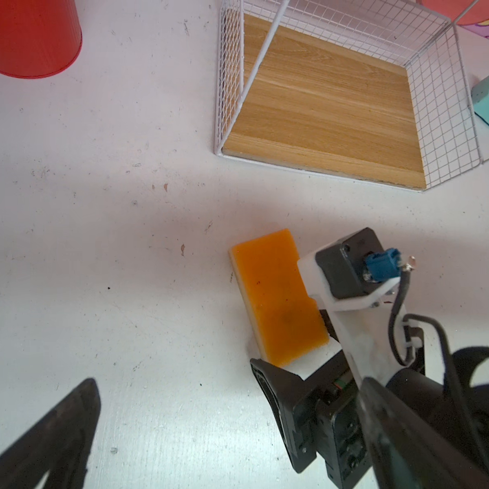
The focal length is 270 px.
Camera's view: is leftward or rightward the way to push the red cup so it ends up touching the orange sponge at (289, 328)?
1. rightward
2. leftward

1

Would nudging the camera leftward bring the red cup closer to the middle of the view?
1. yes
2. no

1

